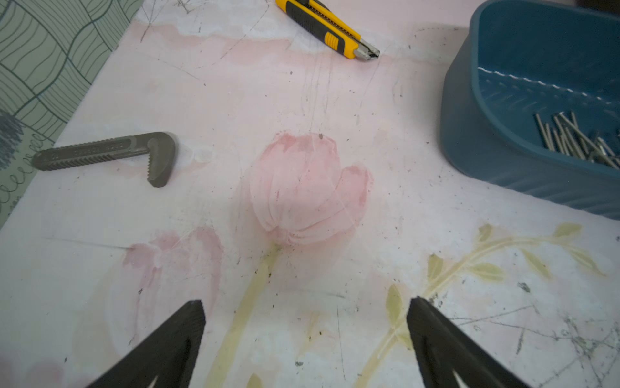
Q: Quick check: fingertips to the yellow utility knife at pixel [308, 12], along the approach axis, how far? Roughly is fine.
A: Around 25 cm to go.
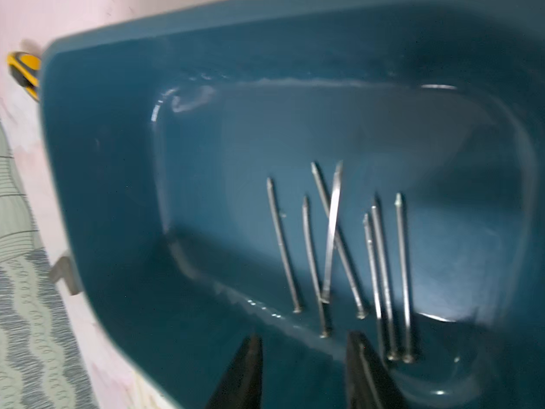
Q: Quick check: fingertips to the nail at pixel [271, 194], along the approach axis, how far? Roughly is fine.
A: Around 8 cm to go.
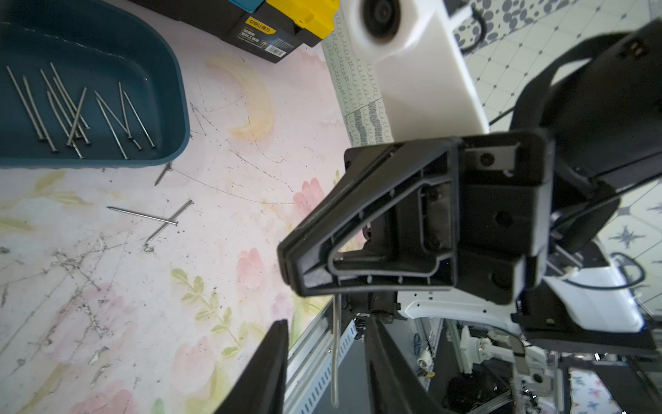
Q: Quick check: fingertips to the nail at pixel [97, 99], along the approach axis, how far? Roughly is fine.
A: Around 23 cm to go.
